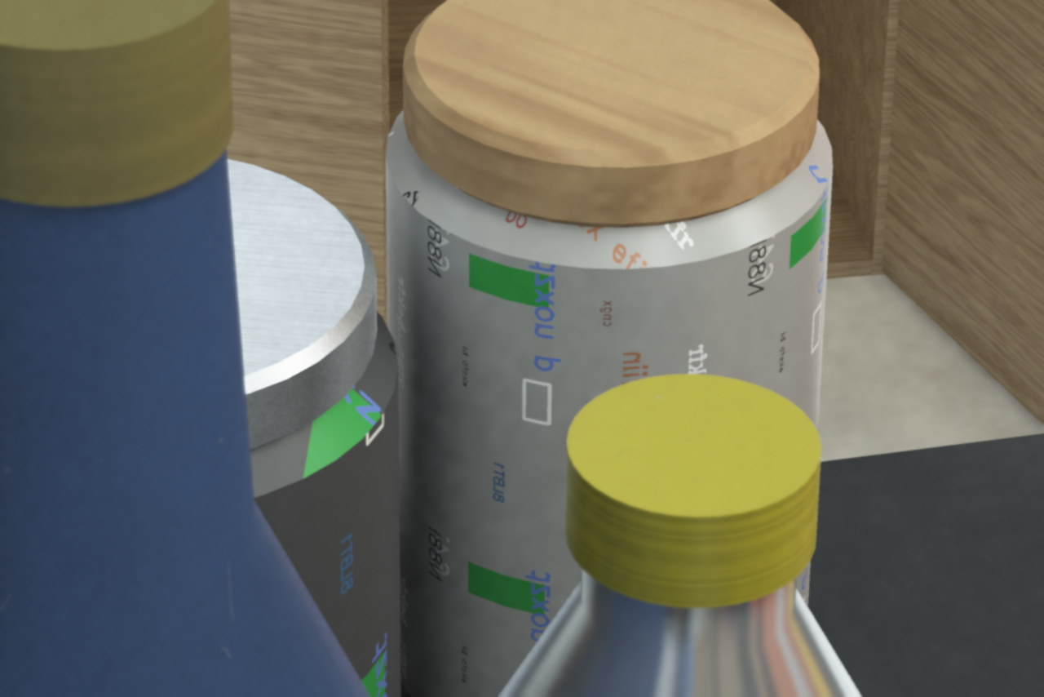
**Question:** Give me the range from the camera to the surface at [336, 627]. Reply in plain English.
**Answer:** The camera is 0.728 metres from the surface at [336, 627].

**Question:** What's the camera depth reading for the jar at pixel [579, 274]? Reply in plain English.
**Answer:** 0.724 metres or so.

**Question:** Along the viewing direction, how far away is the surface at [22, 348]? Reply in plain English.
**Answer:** Looks like 0.418 metres.

